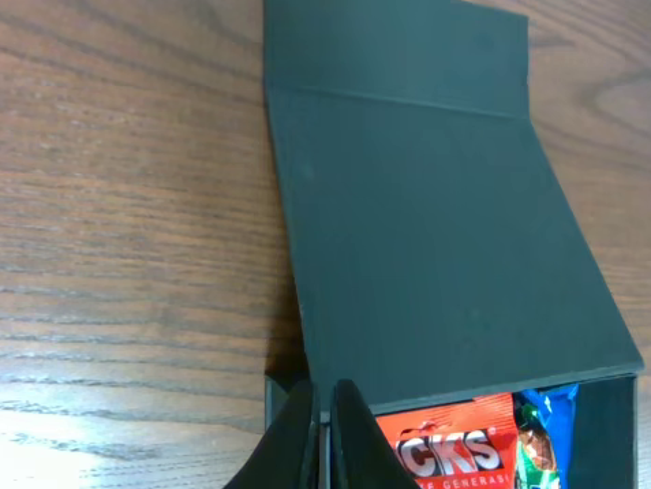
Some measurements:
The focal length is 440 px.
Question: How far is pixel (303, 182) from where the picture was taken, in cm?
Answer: ~23 cm

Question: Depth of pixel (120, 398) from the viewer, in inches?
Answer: ~9 in

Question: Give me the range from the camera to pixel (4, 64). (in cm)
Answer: ~20 cm

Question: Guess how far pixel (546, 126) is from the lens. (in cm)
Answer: ~34 cm

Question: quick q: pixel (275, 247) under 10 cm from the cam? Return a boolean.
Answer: False

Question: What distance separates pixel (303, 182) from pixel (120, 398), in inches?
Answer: ~6 in

